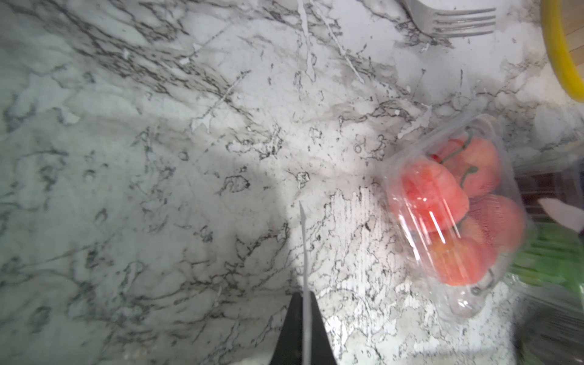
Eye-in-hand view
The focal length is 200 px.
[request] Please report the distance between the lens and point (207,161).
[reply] 103 mm
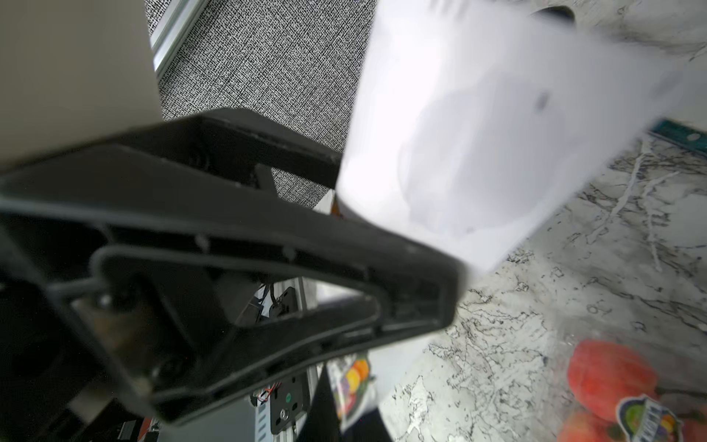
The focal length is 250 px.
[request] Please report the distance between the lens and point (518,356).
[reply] 205 mm
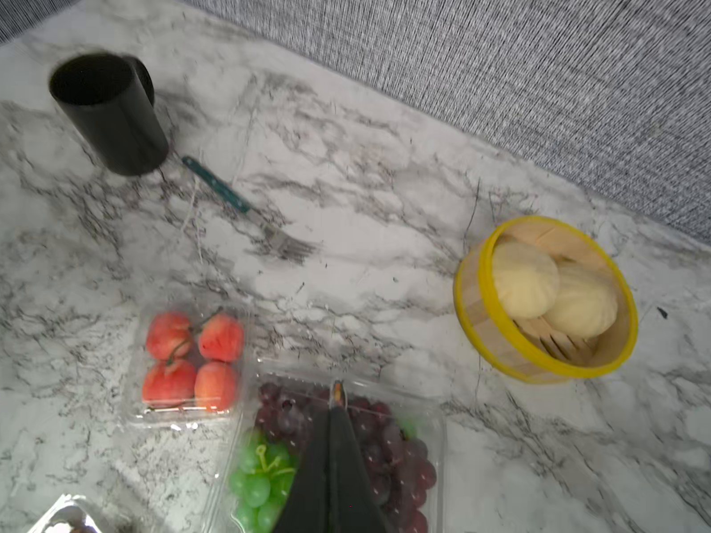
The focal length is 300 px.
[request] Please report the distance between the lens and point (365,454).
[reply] 232 mm
